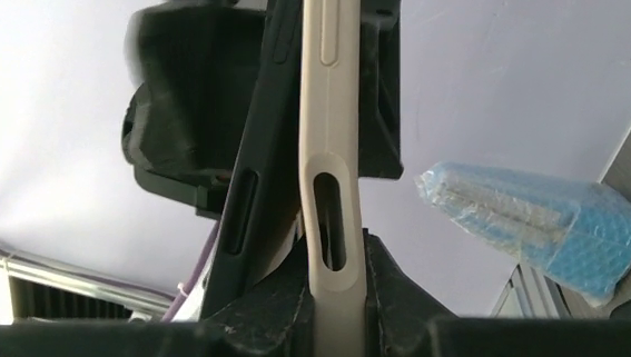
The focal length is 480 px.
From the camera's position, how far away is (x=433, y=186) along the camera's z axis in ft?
1.60

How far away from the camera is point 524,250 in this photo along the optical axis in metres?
0.48

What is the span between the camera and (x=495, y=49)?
1.894 feet

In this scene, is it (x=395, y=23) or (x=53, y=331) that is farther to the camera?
(x=395, y=23)

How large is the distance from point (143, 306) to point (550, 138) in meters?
0.71

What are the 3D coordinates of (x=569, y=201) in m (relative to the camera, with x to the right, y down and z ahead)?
(0.251, 0.023, 0.456)

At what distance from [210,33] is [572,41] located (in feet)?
1.71

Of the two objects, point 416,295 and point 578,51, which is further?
point 578,51

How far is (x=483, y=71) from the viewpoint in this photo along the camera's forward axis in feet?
1.94

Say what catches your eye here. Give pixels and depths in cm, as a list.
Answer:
- dark slab (250, 162): 13.9 cm
- beige phone case (332, 119): 9.9 cm

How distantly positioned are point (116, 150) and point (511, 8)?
1.914 feet

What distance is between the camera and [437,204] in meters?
0.49

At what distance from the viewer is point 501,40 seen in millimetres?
571

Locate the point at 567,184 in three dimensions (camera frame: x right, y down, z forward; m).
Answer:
(0.266, 0.006, 0.488)

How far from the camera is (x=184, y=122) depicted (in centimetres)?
16.4

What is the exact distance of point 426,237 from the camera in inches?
28.42

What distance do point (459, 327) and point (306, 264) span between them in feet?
0.25

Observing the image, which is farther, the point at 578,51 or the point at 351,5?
the point at 578,51
